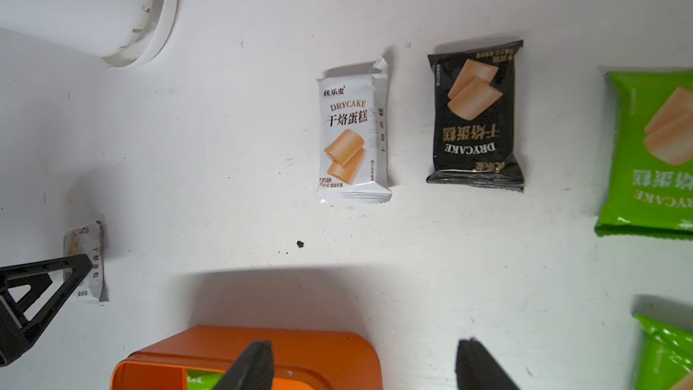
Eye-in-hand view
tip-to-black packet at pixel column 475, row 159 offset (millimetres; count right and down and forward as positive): [64, -10, 107]
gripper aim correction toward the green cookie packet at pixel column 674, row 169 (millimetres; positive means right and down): [144, -21]
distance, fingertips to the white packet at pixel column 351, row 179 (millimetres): 128
